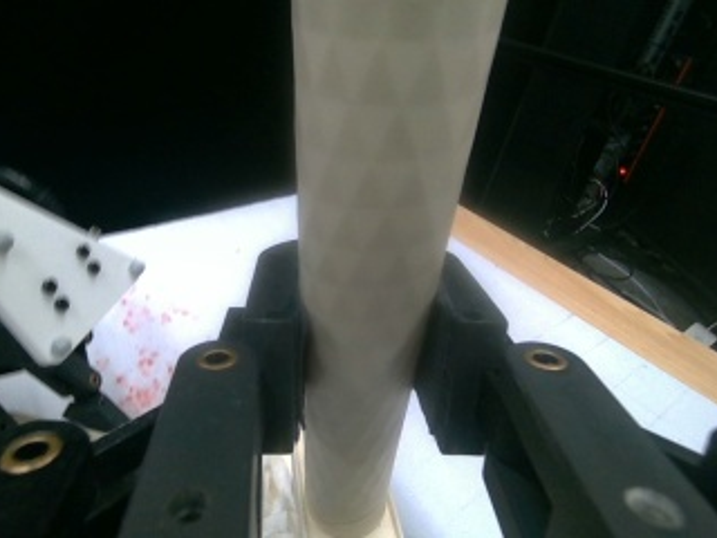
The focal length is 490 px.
the camera and the surface at (574,326) less than 1 m apart? Return a boolean. true
Tell me how far into the scene the surface at (511,110) sits, measured from the camera. Measure in m. 1.29
How far is it from the surface at (511,110) over to the surface at (536,375)? Measure in m. 1.34
Find the depth of the surface at (503,171). Measure in m. 1.39
In this picture, how far from the camera is the surface at (711,258)? Measure in m. 1.57
the surface at (536,375) further than 0.034 m from cam
Return a boolean. true
how far is it the surface at (711,258) to the surface at (503,122)
Measure in m. 0.82
